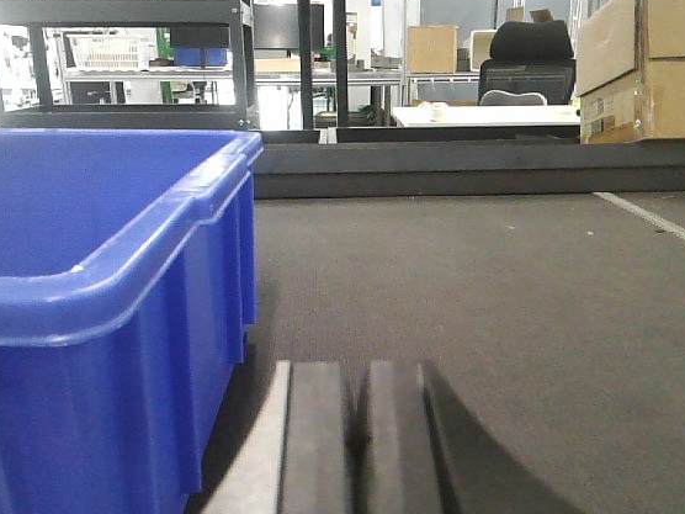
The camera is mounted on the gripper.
Input: What depth would a depth sensor at the camera report for the cardboard box near [662, 62]? A rough figure will do. Tell me briefly.
Output: Roughly 38 inches from the viewpoint.
Input: Give me the range from the camera to the bin near [90, 296]. A rough figure will do. Answer in a sentence.
Output: That's 7 inches.
Input: Checking: how far is the spot at [249, 381] from my camera right now? A rough figure will do. Answer in a sentence.
Output: The spot at [249, 381] sits about 18 inches away.
Input: As seen in the photo, which lies farther from the camera: the belt near [508, 308] or the spot at [616, 3]? Answer in a sentence.
Output: The more distant is the spot at [616, 3].
Input: what's the real distance the spot at [407, 285] to the cardboard box near [662, 62]
A rough figure will do. Tell me briefly.
Output: Just about 25 inches.
